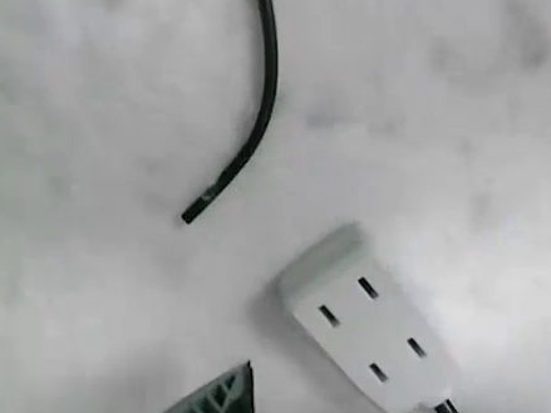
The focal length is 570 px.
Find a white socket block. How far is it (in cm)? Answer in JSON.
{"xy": [368, 320], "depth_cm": 16.2}
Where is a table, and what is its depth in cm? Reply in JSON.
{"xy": [537, 126], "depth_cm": 14.1}
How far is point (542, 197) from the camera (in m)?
0.148
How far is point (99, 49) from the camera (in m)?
0.133
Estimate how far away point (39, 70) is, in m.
0.135
